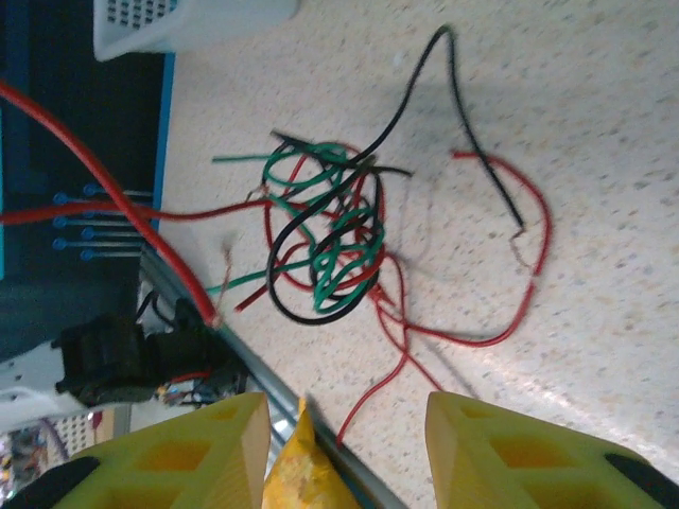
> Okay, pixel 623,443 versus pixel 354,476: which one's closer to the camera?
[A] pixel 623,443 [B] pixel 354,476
A
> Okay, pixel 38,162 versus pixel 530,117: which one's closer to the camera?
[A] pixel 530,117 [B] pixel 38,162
A
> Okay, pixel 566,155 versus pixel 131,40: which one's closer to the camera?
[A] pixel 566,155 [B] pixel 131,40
A
